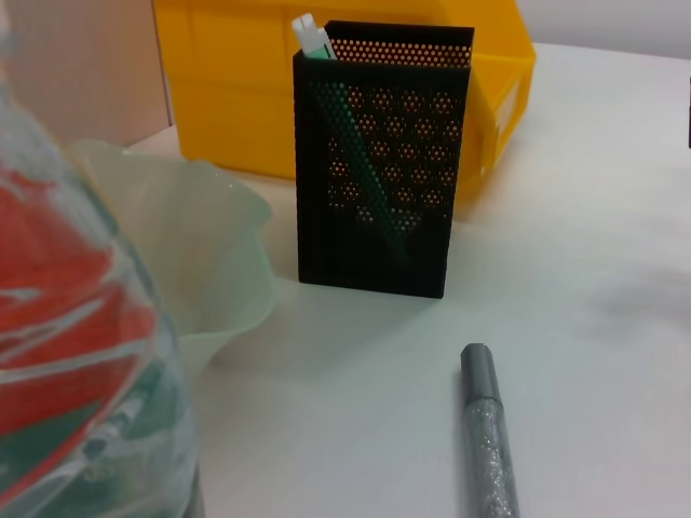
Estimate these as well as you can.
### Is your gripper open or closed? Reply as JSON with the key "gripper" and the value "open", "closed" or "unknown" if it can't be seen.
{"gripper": "unknown"}

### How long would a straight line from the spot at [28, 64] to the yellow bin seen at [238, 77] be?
4.8 in

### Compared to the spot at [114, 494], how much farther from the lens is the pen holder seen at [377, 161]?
7.3 in

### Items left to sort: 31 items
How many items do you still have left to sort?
I have 31 items left to sort.

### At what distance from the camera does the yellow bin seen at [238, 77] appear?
15.6 in

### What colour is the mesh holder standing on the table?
The mesh holder is black.

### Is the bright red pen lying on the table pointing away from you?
The pen lying on the table is not red; it is silvery grey.

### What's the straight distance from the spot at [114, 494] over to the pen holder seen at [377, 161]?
8.2 in

